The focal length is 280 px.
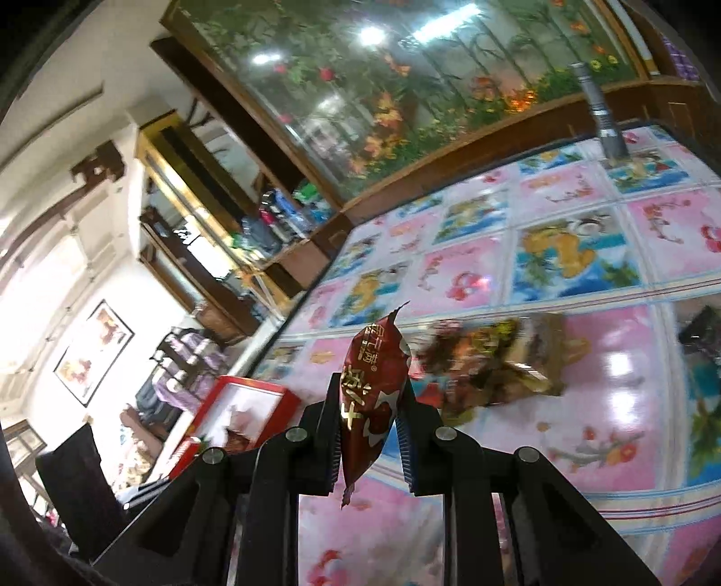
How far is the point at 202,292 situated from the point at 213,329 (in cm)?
90.5

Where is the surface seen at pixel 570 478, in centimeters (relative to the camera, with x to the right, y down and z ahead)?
(11.1, 9.2, 10.0)

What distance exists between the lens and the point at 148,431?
295.7cm

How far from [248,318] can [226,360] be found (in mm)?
710

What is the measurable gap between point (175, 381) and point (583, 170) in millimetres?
3480

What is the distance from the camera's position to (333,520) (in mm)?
172

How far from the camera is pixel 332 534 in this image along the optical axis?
161 mm

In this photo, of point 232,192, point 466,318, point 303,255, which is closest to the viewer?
point 466,318

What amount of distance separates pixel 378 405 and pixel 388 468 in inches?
5.19

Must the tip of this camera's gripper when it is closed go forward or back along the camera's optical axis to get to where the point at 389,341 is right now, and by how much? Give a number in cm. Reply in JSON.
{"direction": "back", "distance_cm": 2.8}

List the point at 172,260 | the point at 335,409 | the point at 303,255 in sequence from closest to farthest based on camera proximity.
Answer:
the point at 335,409
the point at 303,255
the point at 172,260

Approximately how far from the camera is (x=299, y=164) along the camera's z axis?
1.415 m

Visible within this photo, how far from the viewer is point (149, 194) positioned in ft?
8.290

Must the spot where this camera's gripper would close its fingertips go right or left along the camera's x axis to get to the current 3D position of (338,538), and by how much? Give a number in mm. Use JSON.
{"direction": "left", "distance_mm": 23}

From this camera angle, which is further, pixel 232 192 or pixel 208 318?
pixel 208 318

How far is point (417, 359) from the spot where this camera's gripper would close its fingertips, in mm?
103

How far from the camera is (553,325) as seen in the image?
16.6cm

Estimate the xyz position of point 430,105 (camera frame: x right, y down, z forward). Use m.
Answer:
(0.287, -0.931, 0.988)

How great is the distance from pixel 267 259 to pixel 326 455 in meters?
2.097

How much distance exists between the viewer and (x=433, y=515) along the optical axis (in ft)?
0.447

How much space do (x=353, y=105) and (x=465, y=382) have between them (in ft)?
4.658

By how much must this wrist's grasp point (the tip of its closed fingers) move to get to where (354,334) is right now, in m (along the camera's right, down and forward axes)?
(-0.019, -0.004, 0.237)

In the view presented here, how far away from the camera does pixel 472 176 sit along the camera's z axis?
501 mm

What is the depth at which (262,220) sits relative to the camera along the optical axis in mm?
1878

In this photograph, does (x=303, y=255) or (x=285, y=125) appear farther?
(x=303, y=255)

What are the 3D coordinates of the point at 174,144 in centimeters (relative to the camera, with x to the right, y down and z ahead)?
(-170.4, -146.6, 166.5)

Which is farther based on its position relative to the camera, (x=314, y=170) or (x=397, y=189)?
(x=314, y=170)
